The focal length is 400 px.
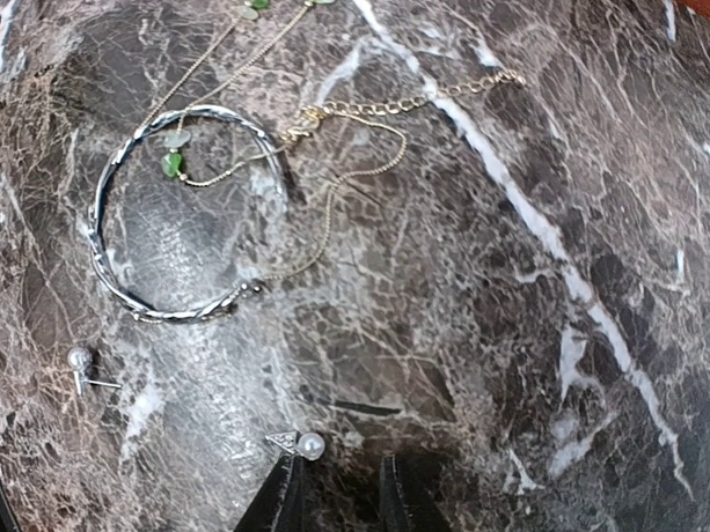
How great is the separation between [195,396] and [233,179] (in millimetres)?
61

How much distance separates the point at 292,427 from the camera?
0.097 meters

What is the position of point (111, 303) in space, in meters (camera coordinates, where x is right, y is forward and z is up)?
(-0.072, 0.102, -0.011)

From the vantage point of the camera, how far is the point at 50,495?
9.2 centimetres

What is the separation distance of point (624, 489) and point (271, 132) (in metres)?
0.157

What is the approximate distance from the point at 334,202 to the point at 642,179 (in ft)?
0.335

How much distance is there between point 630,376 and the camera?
0.098m

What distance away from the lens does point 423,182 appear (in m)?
0.106

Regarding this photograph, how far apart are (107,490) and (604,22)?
0.244m

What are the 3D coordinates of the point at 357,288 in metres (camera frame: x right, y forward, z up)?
(0.001, 0.102, -0.006)

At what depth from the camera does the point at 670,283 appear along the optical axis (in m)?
0.102

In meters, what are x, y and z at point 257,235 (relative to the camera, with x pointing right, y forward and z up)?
(-0.026, 0.104, 0.008)

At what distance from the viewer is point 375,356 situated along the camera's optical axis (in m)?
0.100

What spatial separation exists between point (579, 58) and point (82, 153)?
17.5 cm

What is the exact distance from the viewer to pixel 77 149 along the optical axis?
0.357 ft

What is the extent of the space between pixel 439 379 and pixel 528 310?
0.031 m

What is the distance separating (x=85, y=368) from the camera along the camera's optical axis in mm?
95

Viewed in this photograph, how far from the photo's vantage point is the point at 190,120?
0.109m
